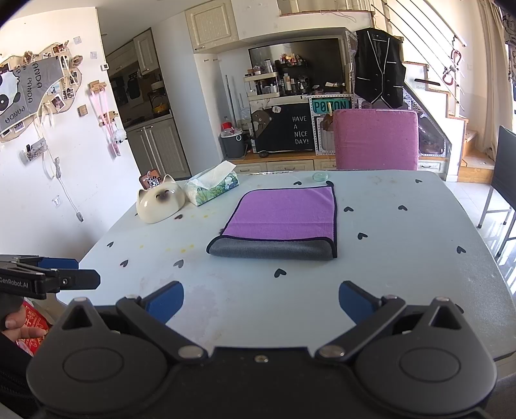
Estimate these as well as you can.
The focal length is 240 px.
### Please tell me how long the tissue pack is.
Approx. 18.3 centimeters

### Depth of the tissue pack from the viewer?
Approx. 78.7 centimeters

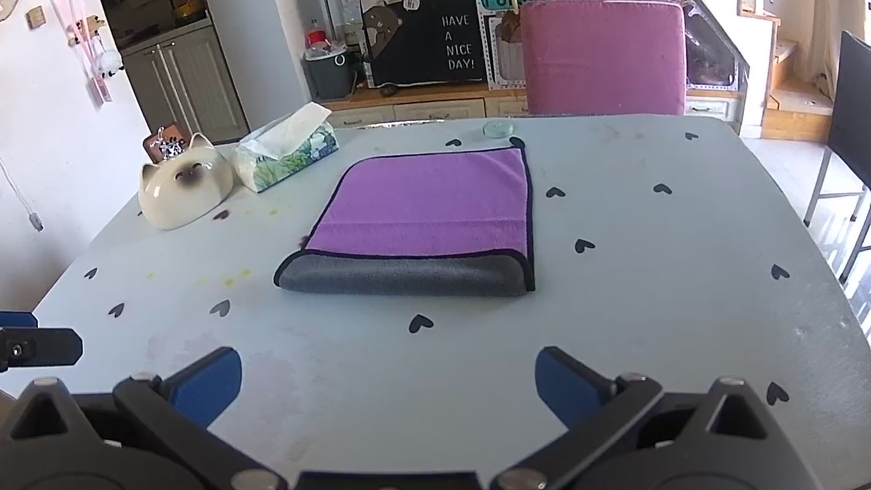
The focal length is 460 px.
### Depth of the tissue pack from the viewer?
Approx. 75.1 centimeters

